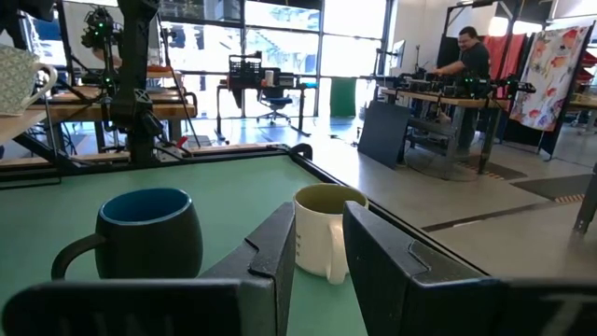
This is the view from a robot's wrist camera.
> I need the 3D location of the pale handle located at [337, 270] in the camera's coordinate frame (x right, y down, z forward). What is it in cm?
[4.6, 11.6, 34.7]
